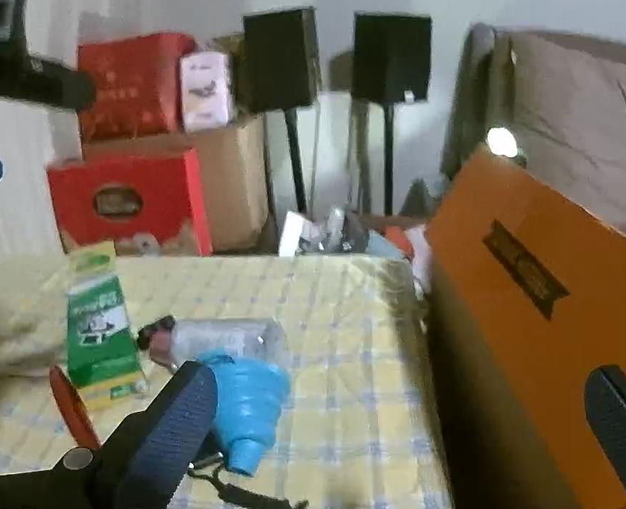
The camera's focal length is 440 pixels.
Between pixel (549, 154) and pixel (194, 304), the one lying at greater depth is pixel (549, 154).
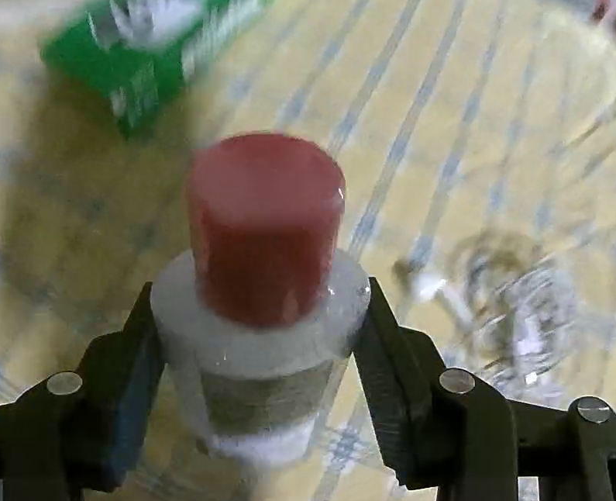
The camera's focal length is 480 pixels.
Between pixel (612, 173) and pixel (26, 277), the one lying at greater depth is pixel (612, 173).
